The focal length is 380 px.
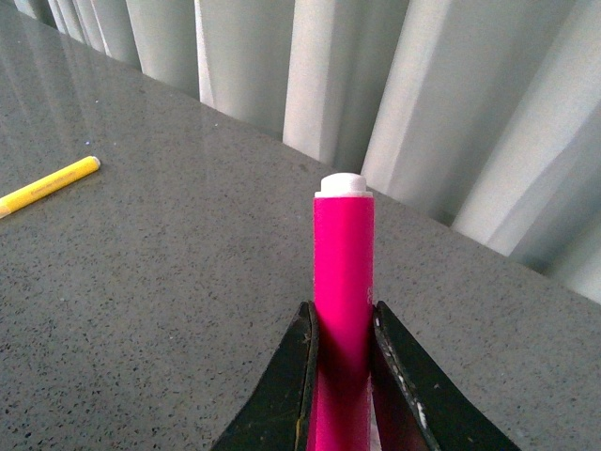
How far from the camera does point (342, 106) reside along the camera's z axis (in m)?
0.440

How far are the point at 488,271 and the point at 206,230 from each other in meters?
0.282

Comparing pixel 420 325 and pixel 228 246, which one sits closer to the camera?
pixel 420 325

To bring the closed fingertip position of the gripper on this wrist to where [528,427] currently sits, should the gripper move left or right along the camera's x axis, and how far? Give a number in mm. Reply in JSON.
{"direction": "right", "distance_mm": 155}

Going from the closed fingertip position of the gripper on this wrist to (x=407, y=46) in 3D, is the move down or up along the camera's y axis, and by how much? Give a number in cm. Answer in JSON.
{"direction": "up", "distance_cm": 18.7}

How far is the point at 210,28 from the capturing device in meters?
0.446

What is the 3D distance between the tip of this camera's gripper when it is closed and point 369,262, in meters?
0.021

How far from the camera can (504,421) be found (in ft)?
0.875

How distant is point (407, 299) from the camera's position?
33.5 centimetres

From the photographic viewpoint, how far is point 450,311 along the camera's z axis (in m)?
0.331

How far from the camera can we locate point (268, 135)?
49.6 centimetres

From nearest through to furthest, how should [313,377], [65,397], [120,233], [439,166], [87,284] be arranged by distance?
[313,377] → [65,397] → [87,284] → [120,233] → [439,166]

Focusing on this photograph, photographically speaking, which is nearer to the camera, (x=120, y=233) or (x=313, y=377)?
(x=313, y=377)

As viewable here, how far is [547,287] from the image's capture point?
0.364 m

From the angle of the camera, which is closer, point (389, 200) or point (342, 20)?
point (342, 20)

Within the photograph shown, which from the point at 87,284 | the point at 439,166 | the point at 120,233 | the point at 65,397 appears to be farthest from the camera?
the point at 439,166

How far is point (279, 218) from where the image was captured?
38.9 cm

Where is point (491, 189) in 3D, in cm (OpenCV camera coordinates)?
(19.1, -4.1, 37.2)

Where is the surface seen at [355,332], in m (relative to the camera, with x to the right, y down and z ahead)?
(0.013, 0.024, 0.087)

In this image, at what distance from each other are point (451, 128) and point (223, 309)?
28.0 cm

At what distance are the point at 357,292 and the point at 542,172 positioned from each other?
0.313m

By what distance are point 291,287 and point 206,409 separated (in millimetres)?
120

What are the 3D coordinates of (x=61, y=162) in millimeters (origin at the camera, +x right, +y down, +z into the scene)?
(-266, -76, 412)

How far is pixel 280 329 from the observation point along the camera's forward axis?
296mm

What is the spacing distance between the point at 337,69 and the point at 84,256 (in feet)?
1.016

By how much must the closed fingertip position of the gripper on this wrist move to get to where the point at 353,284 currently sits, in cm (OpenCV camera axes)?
(0.4, -1.0, -1.4)

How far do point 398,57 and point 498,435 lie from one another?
0.355 meters
